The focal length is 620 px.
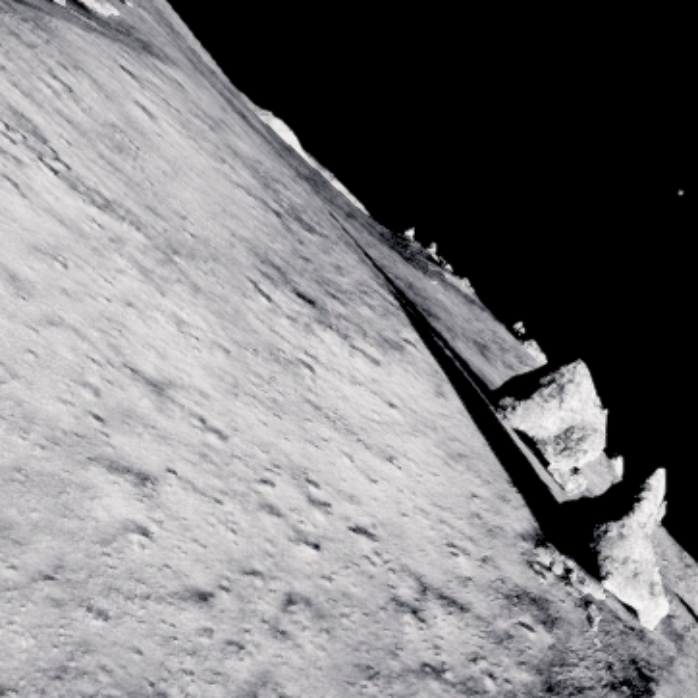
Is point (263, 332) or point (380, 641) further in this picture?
point (263, 332)

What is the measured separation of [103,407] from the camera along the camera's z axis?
13195mm

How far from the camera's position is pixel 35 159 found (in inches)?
667

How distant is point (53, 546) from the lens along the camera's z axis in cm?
989

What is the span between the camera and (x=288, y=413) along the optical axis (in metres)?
19.7

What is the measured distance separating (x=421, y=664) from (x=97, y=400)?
11037mm

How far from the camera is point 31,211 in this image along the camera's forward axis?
15335 mm

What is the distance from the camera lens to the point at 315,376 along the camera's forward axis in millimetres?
23010

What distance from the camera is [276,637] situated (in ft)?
41.9

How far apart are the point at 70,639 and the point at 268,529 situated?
6.51m

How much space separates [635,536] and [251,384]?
21.1 m

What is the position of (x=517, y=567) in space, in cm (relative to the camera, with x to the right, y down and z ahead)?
(698, 918, 2499)

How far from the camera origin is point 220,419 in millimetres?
16561

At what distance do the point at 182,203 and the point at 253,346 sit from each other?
20.8 ft

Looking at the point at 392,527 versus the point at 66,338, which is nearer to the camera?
the point at 66,338

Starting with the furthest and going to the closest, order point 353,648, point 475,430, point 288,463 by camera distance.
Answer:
point 475,430
point 288,463
point 353,648

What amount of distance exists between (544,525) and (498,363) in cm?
5015

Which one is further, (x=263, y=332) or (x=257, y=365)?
(x=263, y=332)

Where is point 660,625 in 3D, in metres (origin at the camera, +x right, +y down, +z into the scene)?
(17.28, 15.51, 33.40)

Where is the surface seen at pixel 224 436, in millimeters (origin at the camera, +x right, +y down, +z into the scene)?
(-3350, 2404, 16163)

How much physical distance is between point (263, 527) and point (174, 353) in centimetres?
539

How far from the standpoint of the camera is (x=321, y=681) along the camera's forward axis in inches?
506

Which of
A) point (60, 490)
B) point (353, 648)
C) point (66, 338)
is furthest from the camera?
point (353, 648)
